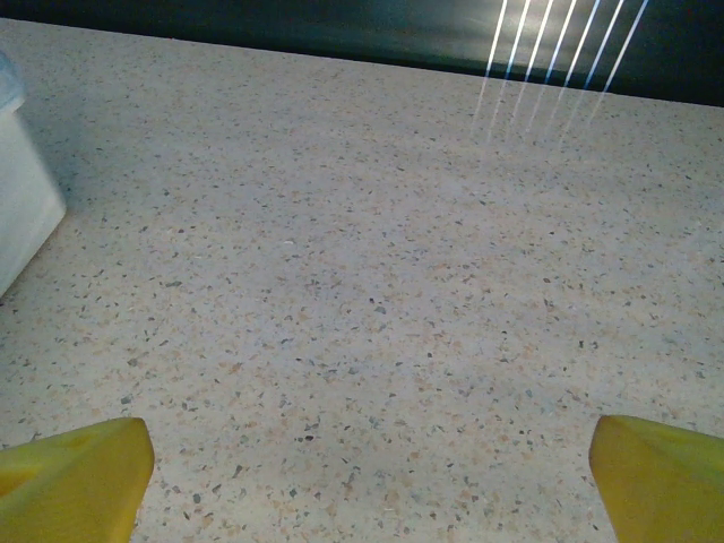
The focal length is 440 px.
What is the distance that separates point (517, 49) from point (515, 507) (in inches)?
15.05

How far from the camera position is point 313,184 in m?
0.274

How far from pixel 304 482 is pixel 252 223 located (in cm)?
14.3

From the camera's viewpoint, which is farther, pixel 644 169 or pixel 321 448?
pixel 644 169

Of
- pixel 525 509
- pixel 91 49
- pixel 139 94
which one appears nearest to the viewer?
pixel 525 509

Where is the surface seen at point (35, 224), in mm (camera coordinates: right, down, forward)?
(-162, -25, 217)

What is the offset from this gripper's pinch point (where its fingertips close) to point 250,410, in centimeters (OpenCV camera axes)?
(-4.6, 1.8, 8.1)

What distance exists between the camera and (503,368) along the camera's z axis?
0.193 meters

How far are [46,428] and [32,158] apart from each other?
128 millimetres

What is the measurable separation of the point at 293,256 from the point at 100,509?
164 millimetres

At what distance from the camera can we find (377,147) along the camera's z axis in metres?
0.306

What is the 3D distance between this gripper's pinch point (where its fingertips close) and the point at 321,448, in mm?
81

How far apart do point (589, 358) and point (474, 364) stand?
0.054m

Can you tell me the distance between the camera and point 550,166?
0.303 m

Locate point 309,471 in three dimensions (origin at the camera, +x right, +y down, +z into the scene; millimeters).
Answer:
(-20, 71, 160)

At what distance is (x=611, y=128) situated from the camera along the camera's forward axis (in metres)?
0.344

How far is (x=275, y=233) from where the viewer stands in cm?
24.3

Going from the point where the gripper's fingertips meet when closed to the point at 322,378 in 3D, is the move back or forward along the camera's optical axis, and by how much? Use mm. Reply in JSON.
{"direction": "forward", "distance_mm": 93}

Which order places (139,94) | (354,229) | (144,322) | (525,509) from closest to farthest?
(525,509)
(144,322)
(354,229)
(139,94)

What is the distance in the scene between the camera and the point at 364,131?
12.59 inches

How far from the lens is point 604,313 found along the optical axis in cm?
21.7

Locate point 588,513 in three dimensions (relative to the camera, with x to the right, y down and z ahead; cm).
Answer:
(8.0, 8.4, 15.5)

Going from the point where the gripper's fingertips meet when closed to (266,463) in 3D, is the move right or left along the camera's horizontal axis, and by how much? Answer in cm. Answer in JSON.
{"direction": "left", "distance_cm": 3.7}

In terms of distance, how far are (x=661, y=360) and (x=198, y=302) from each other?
21.6 centimetres

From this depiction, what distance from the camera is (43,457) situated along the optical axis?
0.072 meters

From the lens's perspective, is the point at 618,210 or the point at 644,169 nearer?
the point at 618,210

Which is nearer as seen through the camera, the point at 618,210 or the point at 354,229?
the point at 354,229
